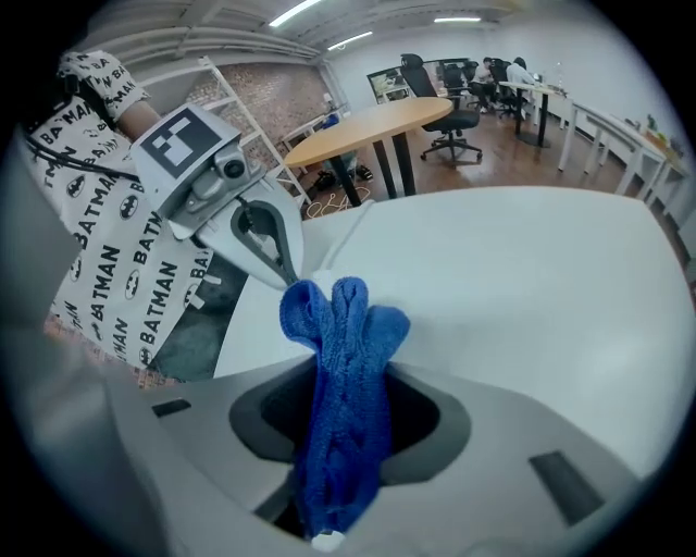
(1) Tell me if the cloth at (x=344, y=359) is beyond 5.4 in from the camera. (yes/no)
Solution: no
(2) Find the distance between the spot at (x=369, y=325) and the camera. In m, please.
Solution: The depth of the spot at (x=369, y=325) is 0.100 m.
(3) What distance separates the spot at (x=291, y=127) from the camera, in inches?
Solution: The range from the camera to the spot at (x=291, y=127) is 82.7 in.
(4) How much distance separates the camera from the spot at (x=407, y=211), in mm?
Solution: The spot at (x=407, y=211) has a depth from the camera of 195 mm.
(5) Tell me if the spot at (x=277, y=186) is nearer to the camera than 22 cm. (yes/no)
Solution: yes
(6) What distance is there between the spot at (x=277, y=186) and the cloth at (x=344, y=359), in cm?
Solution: Measured point to point, the spot at (x=277, y=186) and the cloth at (x=344, y=359) are 16.3 cm apart.
